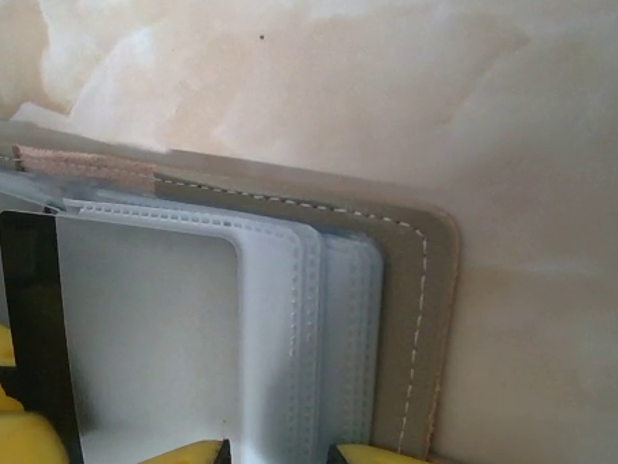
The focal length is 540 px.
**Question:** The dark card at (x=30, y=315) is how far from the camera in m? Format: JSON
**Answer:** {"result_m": 0.110}

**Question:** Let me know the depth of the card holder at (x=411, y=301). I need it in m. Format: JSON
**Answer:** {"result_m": 0.081}

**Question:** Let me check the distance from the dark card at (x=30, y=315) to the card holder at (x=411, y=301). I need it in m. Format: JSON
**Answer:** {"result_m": 0.081}

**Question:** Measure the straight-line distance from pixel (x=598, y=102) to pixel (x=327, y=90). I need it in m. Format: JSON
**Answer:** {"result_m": 0.036}

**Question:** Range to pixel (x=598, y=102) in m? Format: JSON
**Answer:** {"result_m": 0.064}

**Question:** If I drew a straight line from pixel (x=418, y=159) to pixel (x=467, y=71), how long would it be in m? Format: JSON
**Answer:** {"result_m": 0.013}

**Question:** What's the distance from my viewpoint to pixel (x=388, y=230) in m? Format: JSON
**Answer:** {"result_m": 0.081}

